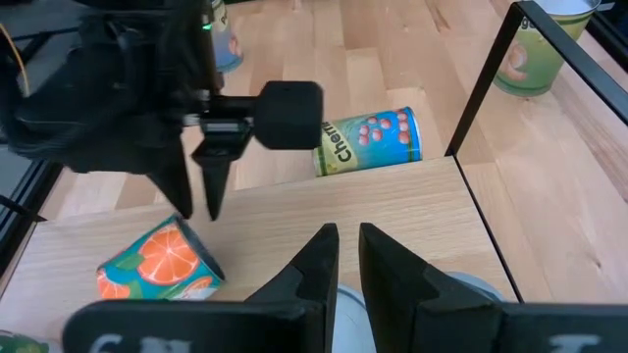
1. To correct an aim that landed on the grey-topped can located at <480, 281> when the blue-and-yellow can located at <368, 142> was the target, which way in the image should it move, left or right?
Left
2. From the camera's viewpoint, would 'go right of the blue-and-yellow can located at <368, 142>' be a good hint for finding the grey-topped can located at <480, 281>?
Yes
